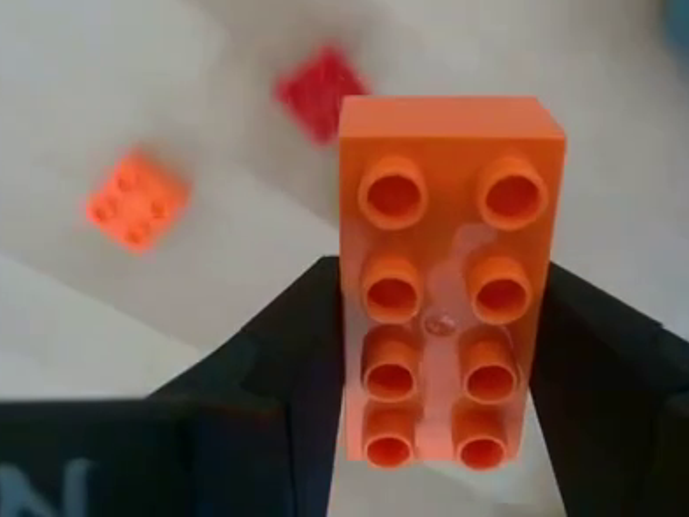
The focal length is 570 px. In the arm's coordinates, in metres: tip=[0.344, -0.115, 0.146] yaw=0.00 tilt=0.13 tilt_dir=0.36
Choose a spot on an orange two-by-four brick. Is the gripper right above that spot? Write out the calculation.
Orange two-by-four brick: pixel (450, 159)
Spot straight below the gripper: (420, 295)
Error right in the picture ≈ -0.001 m
Error up in the picture ≈ 0.032 m
Picture right, in the arm's axes = (cos(yaw), sin(yaw)) = (cos(0.00), sin(0.00)) = (1.000, 0.000)
Picture up, in the arm's axes = (-sin(yaw), cos(yaw)) = (0.000, 1.000)
Move = error right * picture right + error up * picture up = -0.001 * (1.000, 0.000) + 0.032 * (0.000, 1.000) = (-0.001, 0.032) m
Target = tip + move = (0.344, -0.115) + (-0.001, 0.032) = (0.343, -0.083) m
Length of the move = sqrt((-0.001)^2 + 0.032^2) = 0.032 m
Lined up (within 0.02 m)? 0.032 >= 0.02, so no
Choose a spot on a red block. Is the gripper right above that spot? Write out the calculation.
Red block: pixel (315, 88)
Spot straight below the gripper: (420, 295)
Error right in the picture ≈ -0.015 m
Error up in the picture ≈ 0.022 m
Picture right, in the arm's axes = (cos(yaw), sin(yaw)) = (cos(0.00), sin(0.00)) = (1.000, 0.000)
Picture up, in the arm's axes = (-sin(yaw), cos(yaw)) = (0.000, 1.000)
Move = error right * picture right + error up * picture up = -0.015 * (1.000, 0.000) + 0.022 * (0.000, 1.000) = (-0.015, 0.022) m
Target = tip + move = (0.344, -0.115) + (-0.015, 0.022) = (0.329, -0.093) m
Length of the move = sqrt((-0.015)^2 + 0.022^2) = 0.027 m
Lined up (within 0.02 m)? 0.027 >= 0.02, so no
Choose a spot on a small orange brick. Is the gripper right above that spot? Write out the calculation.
Small orange brick: pixel (139, 203)
Spot straight below the gripper: (420, 295)
Error right in the picture ≈ -0.089 m
Error up in the picture ≈ -0.024 m, after correcting for the viewing angle (in raw pixels, the point is above the landing spot)
Picture right, in the arm's axes = (cos(yaw), sin(yaw)) = (cos(0.00), sin(0.00)) = (1.000, 0.000)
Picture up, in the arm's axes = (-sin(yaw), cos(yaw)) = (0.000, 1.000)
Move = error right * picture right + error up * picture up = -0.089 * (1.000, 0.000) + (-0.024) * (0.000, 1.000) = (-0.089, -0.024) m
Target = tip + move = (0.344, -0.115) + (-0.089, -0.024) = (0.255, -0.139) m
Length of the move = sqrt((-0.089)^2 + (-0.024)^2) = 0.092 m
Lined up (within 0.02 m)? 0.092 >= 0.02, so no
